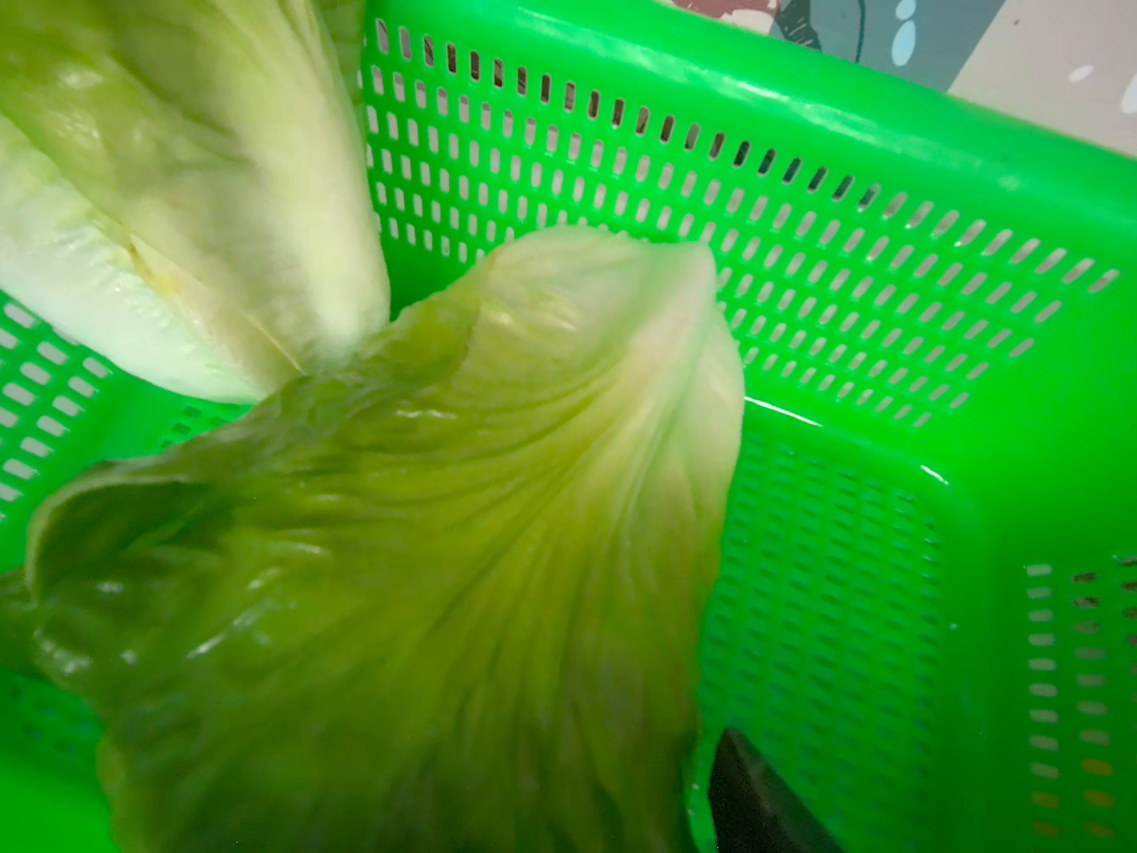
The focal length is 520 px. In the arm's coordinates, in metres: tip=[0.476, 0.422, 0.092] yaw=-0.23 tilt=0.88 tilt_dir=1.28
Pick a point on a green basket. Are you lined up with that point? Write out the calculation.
Green basket: pixel (995, 632)
Going straight down, the gripper lands at: (526, 734)
Error right in the picture ≈ 0.159 m
Error up in the picture ≈ 0.030 m
Picture right, in the arm's axes = (cos(yaw), sin(yaw)) = (cos(-0.23), sin(-0.23)) = (0.974, -0.228)
Picture up, in the arm's axes = (-sin(yaw), cos(yaw)) = (0.228, 0.974)
Move = error right × picture right + error up × picture up = 0.159 × (0.974, -0.228) + 0.030 × (0.228, 0.974) = (0.162, -0.007) m
Target = tip + move = (0.476, 0.422) + (0.162, -0.007) = (0.638, 0.415) m
Distance to move = √(0.162² + (-0.007)²) = 0.162 m
Lined up (within 0.02 m)? 0.162 ≥ 0.02, so no
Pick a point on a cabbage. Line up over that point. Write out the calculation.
Cabbage: pixel (124, 146)
Going straight down, the gripper lands at: (526, 734)
Error right in the picture ≈ -0.085 m
Error up in the picture ≈ 0.100 m
Picture right, in the arm's axes = (cos(yaw), sin(yaw)) = (cos(-0.23), sin(-0.23)) = (0.974, -0.228)
Picture up, in the arm's axes = (-sin(yaw), cos(yaw)) = (0.228, 0.974)
Move = error right × picture right + error up × picture up = -0.085 × (0.974, -0.228) + 0.100 × (0.228, 0.974) = (-0.060, 0.117) m
Target = tip + move = (0.476, 0.422) + (-0.060, 0.117) = (0.416, 0.539) m
Distance to move = √((-0.060)² + 0.117²) = 0.131 m
Lined up already (within 0.02 m)? 0.131 ≥ 0.02, so no
